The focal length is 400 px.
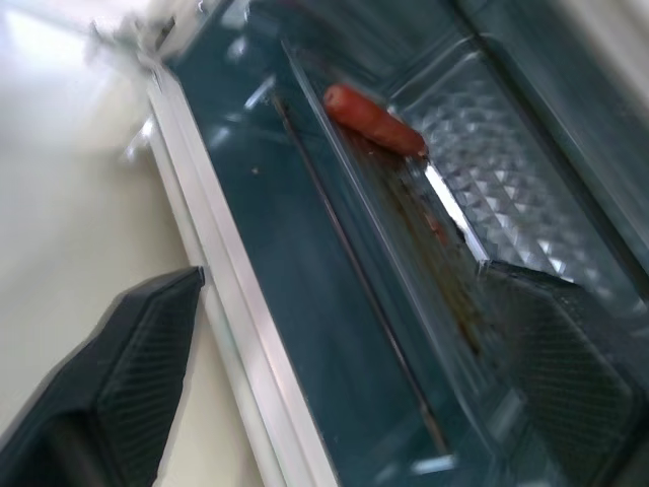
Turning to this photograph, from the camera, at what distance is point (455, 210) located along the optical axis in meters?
0.336

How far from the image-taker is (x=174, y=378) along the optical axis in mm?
79

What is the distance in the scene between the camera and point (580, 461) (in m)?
0.065

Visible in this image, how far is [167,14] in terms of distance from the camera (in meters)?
0.190

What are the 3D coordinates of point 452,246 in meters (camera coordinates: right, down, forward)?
(0.105, 0.002, 0.314)

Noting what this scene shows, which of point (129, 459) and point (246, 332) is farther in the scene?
point (246, 332)

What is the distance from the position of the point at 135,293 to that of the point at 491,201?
303 mm

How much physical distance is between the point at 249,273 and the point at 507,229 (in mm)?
218

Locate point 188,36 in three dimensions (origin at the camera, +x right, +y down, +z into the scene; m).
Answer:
(-0.065, -0.102, 0.196)

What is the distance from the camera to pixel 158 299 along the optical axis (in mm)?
75

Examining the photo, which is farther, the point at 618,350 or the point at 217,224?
the point at 217,224

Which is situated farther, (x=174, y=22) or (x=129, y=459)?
(x=174, y=22)

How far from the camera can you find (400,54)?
1.058 ft

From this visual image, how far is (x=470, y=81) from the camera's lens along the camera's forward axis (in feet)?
1.092

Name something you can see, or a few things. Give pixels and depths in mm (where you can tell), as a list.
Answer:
- red sausage [374,121]: 257 mm
- sausage tray [477,194]: 332 mm
- wire rack rod [363,278]

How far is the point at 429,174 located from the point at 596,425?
0.991 ft

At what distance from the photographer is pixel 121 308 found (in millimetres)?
76
